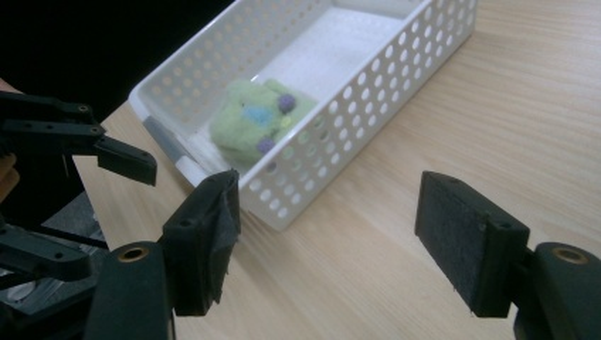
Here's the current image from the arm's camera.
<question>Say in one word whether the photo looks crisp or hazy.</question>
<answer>Hazy</answer>
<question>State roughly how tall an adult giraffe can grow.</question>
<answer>An adult giraffe can grow to about 5.5 metres tall.</answer>
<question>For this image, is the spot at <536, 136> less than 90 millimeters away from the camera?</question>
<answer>No</answer>
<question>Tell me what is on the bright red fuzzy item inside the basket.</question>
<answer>The fuzzy item in the basket is pale green, not bright red, and it has purple and blue spots on it.</answer>
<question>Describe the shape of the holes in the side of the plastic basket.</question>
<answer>The holes are round.</answer>
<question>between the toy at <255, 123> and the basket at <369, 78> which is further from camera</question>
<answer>toy</answer>
